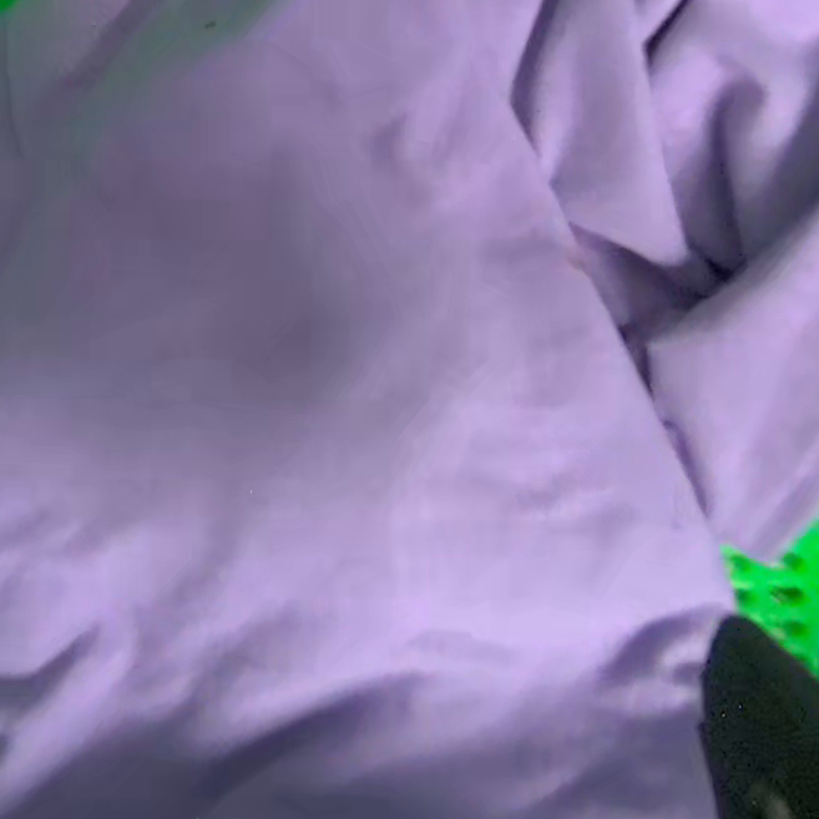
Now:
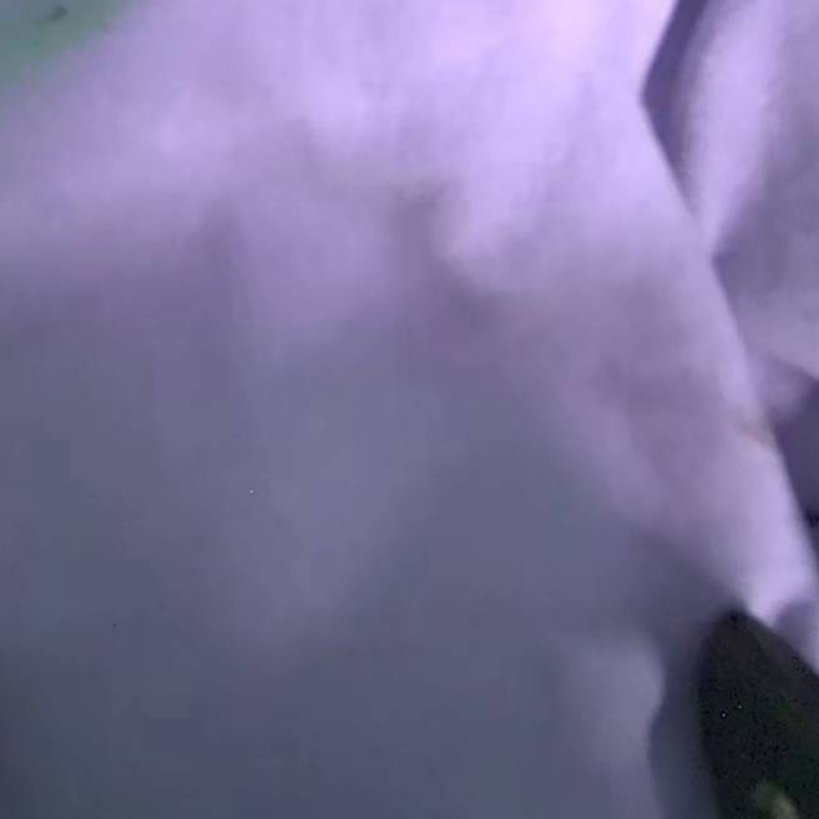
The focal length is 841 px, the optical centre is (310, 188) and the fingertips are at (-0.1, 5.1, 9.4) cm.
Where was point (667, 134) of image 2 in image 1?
[522, 107]
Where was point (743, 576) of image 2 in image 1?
[579, 341]
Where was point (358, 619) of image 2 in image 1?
[354, 366]
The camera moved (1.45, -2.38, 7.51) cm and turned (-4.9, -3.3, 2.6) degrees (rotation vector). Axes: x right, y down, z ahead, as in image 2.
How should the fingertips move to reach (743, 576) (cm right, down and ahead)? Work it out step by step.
Same point in image 1: (579, 341)
Lens distortion: small
Corrected for the turn = (579, 341) rotated by (4.9, 3.3, -2.6) degrees = (635, 257)
Parallax in y = 257 − 576 = -319 px
Pixels from centre = 257 − 188 = 69 px
Depth = (focal length × move down − pixels from centre × move ahead) / parallax = (841 × (-2.38) − 69 × 7.51) / (-319) = (-2001.58 − 518.19) / (-319) = -2519.77 / (-319) = 7.9 cm
Right of the camera ≈ 4.1 cm
Down from the camera ≈ 3.4 cm
Offset = (right, down, depth) − fingertips = (4.1, 3.4, 7.9) − (-0.1, 5.1, 9.4) = (4.2, -1.7, -1.5) cm
Would the fingertips close on that exact spot? no
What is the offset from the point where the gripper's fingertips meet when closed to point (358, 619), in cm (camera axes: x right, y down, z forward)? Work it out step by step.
Same point in image 1: (354, 366)
Lens distortion: small
Corrected for the turn = (354, 366) rotated by (4.9, 3.3, -2.6) degrees = (408, 289)
Parallax in y = 289 − 619 = -330 px
Pixels from centre = 289 − 188 = 101 px
Depth = (focal length × move down − pixels from centre × move ahead) / parallax = (841 × (-2.38) − 101 × 7.51) / (-330) = (-2001.58 − 758.51) / (-330) = -2760.09 / (-330) = 8.4 cm
Right of the camera ≈ 0.5 cm
Down from the camera ≈ 4.0 cm
Offset = (right, down, depth) − fingertips = (0.5, 4.0, 8.4) − (-0.1, 5.1, 9.4) = (0.6, -1.1, -1.0) cm
Would the fingertips close on that exact spot? maybe
